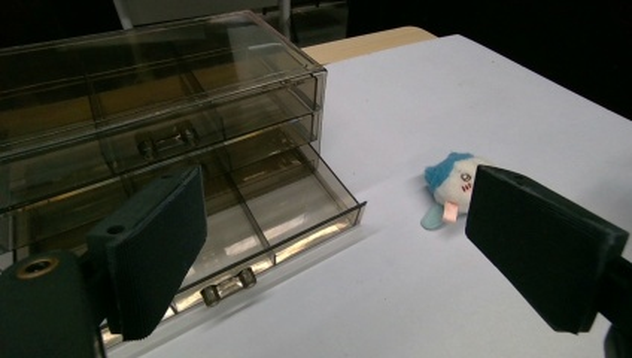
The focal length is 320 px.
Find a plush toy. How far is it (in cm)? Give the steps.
Location: (449, 175)
Endpoints: (429, 228), (461, 154)
Span in pixels = sqrt((461 - 429)^2 + (228 - 154)^2) = 81 px
Real span: about 7.2 cm
Distance = focal length * real span / span in pixels = 320 * 7.2 / 81 = 28.4 cm
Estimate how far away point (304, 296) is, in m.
0.225
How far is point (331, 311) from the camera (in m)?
0.219
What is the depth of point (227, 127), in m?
0.220
